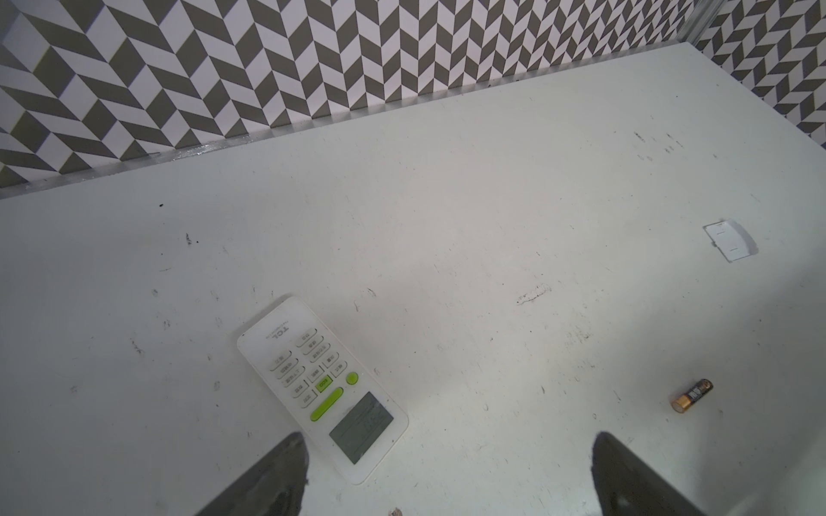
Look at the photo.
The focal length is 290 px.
Which way, left or right, should the view swing so the shot moves off the battery at (704, 385) and onto the white remote control?
left
If a wiper moved leftward across the whole photo, which would it pass later, the white remote control or the battery at (704, 385)?
the white remote control
